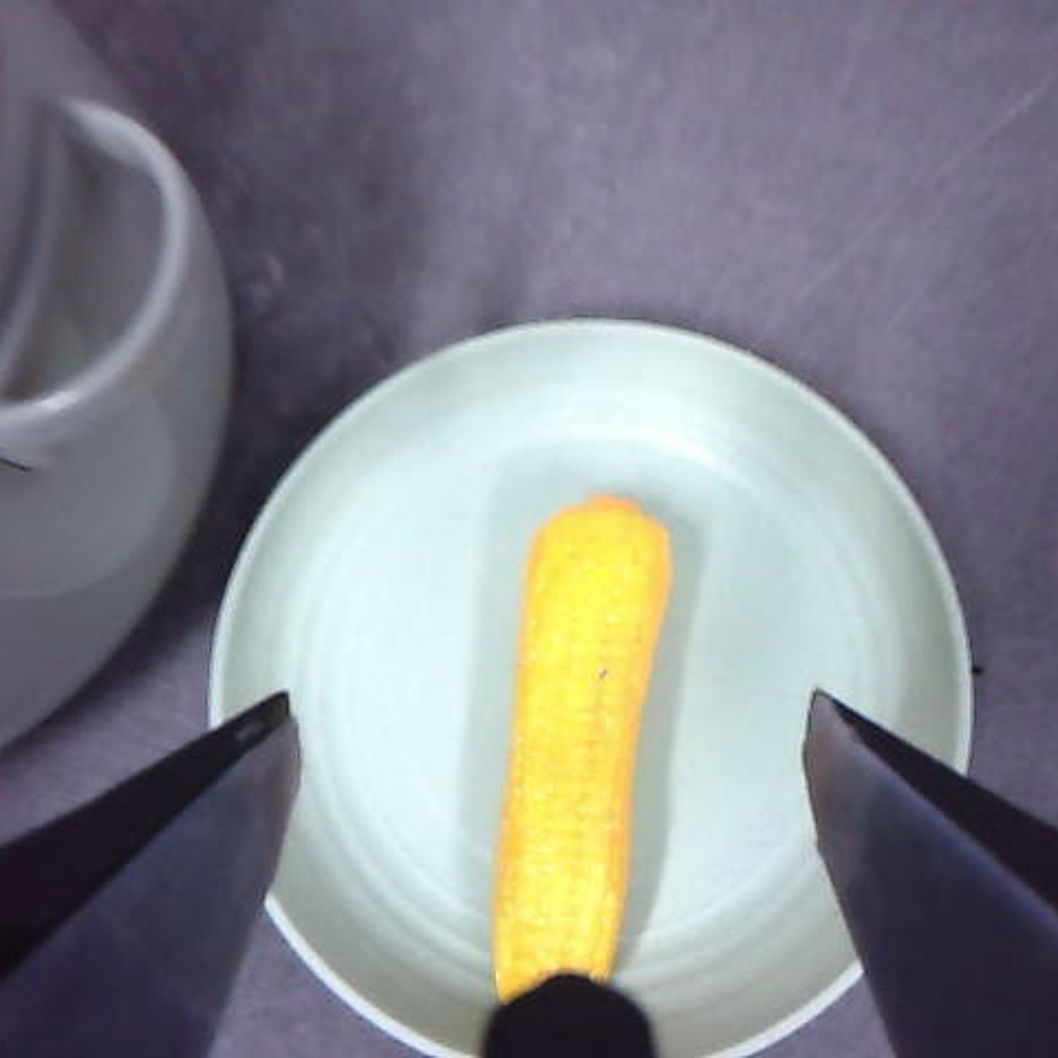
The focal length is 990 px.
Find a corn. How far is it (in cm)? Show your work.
Location: (602, 563)
Opposite edges: (539, 982), (610, 496)
Size in the image = √((610 − 539)² + (982 − 496)²) = 491 px
Actual size ≈ 12.2 cm
Distance from the camera = focal length × actual size / size in the image = 990 × 12.2 / 491 = 24.6 cm
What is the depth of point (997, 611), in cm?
28.5
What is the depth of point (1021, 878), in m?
0.09
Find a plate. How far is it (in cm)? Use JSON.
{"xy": [371, 605], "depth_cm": 29.5}
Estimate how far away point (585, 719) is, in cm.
24.8
